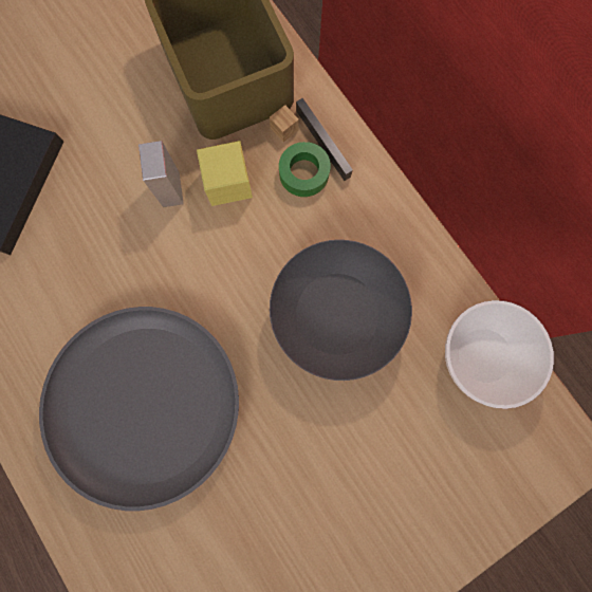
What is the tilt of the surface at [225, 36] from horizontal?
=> 0 deg
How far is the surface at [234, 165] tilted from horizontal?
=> 0 deg
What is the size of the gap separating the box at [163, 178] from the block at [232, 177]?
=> 1.1 inches
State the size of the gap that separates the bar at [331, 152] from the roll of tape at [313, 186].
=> 0.2 inches
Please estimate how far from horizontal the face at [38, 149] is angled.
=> 0 deg
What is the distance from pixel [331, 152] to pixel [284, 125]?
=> 2.3 inches
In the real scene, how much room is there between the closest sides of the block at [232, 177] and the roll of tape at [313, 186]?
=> 1.3 inches
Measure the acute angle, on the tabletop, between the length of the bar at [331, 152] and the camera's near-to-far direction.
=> 33 deg
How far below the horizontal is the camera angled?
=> 80 deg
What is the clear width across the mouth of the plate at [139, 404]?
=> 7.4 inches
